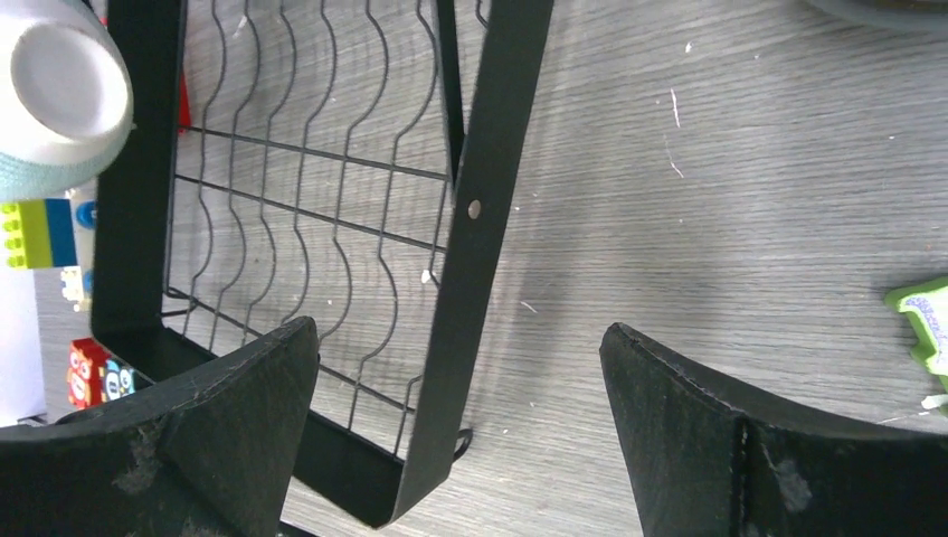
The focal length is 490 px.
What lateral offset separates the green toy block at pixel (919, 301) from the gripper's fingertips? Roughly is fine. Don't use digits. Right sixteen centimetres
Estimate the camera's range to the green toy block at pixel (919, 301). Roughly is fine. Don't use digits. Sixteen centimetres
